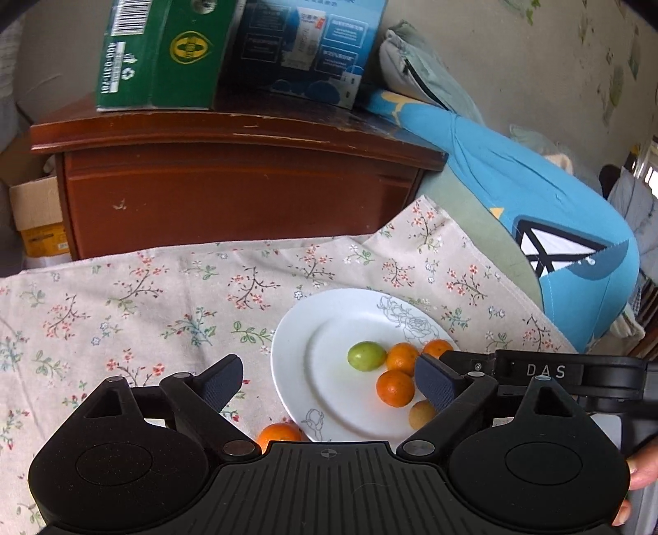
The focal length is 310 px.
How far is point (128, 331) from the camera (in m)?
0.233
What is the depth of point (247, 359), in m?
0.257
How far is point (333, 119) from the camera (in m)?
0.324
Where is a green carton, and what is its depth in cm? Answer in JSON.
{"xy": [163, 49], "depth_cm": 16.9}
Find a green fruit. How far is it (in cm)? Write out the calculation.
Location: (366, 355)
Edges: (347, 356), (386, 356)
Size in pixels = 386 - 347 = 39 px
True size ≈ 3.5 cm
Depth = focal length × true size / size in pixels = 310 × 3.5 / 39 = 27.8 cm
